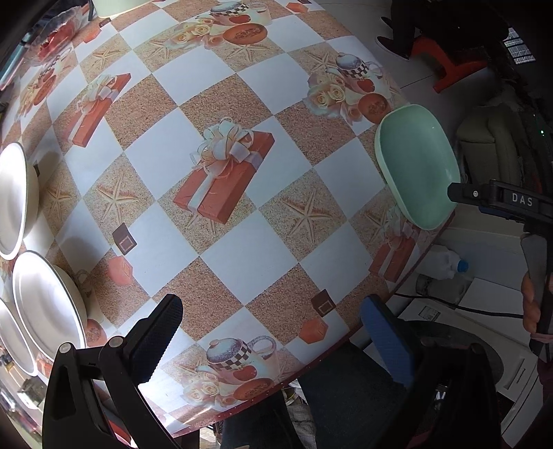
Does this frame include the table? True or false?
True.

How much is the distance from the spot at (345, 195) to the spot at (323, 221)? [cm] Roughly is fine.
3

